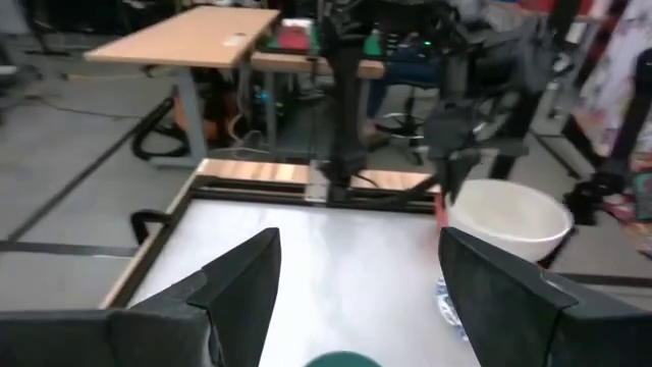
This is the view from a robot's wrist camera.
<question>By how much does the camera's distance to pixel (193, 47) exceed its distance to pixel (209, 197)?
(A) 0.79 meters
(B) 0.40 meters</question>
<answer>A</answer>
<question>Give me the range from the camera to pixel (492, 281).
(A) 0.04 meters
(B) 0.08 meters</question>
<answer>B</answer>
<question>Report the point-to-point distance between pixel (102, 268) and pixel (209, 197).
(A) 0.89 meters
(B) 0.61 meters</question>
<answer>A</answer>
